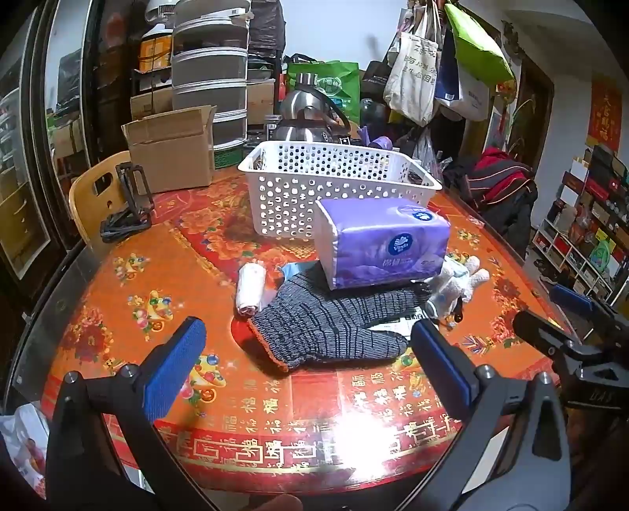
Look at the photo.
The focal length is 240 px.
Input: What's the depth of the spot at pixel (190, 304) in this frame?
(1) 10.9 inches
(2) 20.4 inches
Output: (1)
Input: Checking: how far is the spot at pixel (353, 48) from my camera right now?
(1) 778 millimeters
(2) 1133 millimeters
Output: (2)
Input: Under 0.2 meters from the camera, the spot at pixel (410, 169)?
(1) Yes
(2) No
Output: (2)
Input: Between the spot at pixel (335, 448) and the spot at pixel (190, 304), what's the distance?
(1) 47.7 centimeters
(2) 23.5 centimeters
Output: (2)
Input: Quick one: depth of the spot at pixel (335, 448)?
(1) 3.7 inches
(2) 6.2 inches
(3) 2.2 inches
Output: (2)
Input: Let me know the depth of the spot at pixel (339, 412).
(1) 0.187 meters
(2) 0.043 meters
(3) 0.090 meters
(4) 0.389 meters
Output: (1)
